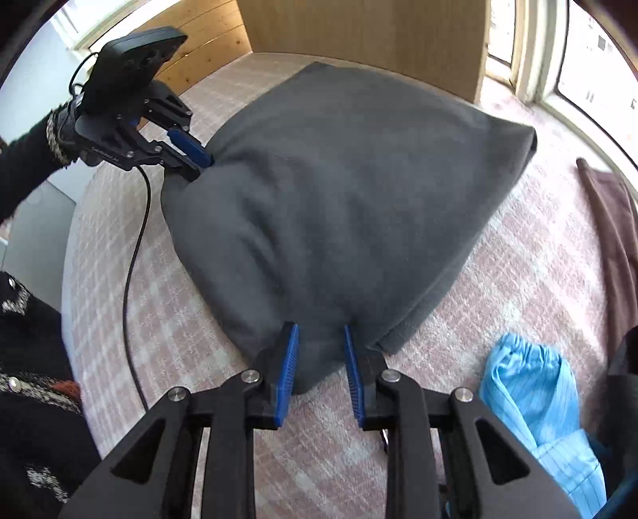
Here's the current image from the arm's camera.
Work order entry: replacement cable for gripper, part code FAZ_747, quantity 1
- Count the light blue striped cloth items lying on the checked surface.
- Just one.
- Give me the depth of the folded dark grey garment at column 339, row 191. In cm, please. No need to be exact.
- 14 cm
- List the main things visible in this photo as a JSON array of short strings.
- ["dark grey cloth", "pink and white checked cover", "light blue striped cloth", "brown cloth", "black gripper jaws with blue pads", "black hand-held device with a cable", "person's arm in a dark patterned sleeve", "wooden panel", "windows"]
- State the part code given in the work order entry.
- The part code is FAZ_747.
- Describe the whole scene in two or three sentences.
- A dark grey piece of fabric lies on a pink and white checked cover, with black gripper jaws with blue pads at the bottom of the view. A person in dark patterned clothing holds another black device at the fabric's upper left corner. Light blue striped and brown cloths lie to the right, near bright windows.
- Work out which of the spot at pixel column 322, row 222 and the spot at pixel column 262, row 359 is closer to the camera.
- The spot at pixel column 262, row 359
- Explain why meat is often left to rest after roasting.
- Resting lets the juices settle back through the meat, so less of them run out when it is carved.
